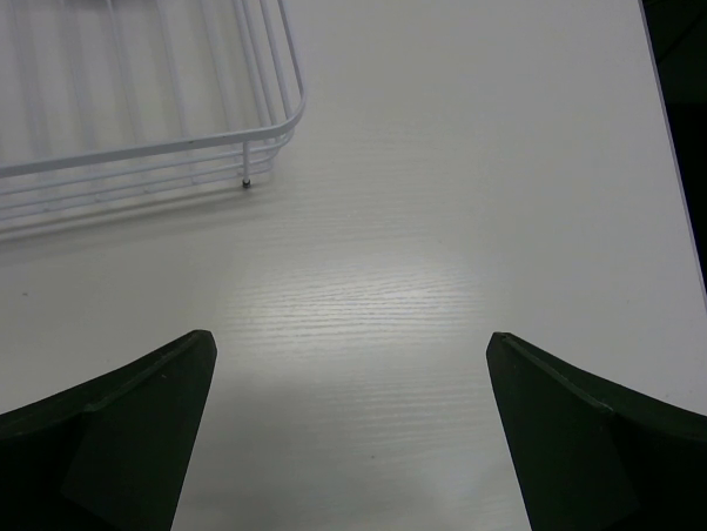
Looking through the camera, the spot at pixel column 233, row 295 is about 311 mm away.
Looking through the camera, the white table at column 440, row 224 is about 345 mm away.
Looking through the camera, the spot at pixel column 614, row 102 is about 395 mm away.
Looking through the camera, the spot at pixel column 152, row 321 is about 299 mm away.
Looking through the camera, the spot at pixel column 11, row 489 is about 63 mm away.
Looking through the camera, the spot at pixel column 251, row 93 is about 342 mm away.
